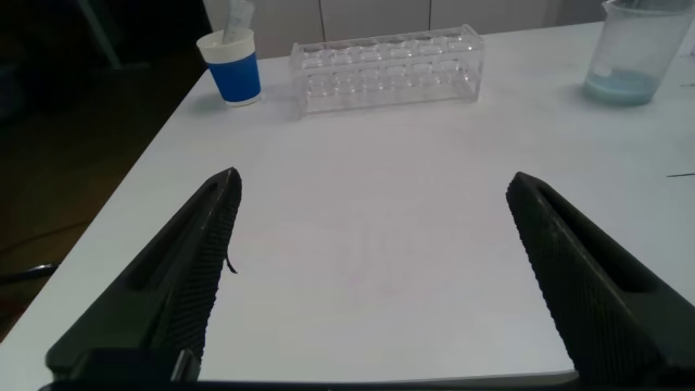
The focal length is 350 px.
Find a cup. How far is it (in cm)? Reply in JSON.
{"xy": [230, 58], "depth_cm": 46.7}
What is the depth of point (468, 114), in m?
0.432
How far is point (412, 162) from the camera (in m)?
0.374
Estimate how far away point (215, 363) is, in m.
0.233
